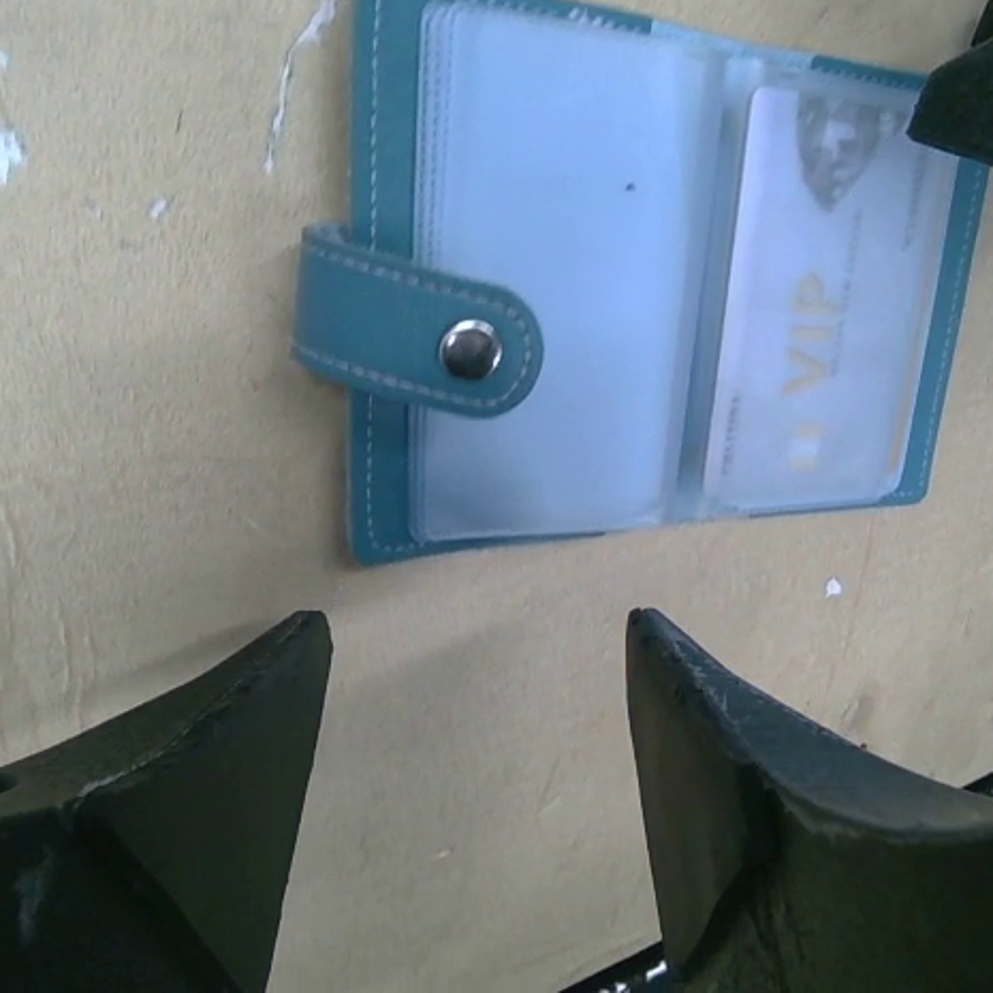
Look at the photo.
### Which side edge of the image is the pale grey-white credit card at <844, 201> not nearer to than the wallet, left or right?
left

### Two claims: the pale grey-white credit card at <844, 201> is to the left of the wallet, or the pale grey-white credit card at <844, 201> is to the right of the wallet, from the camera's view. Which direction appears in the false claim: left or right?
left

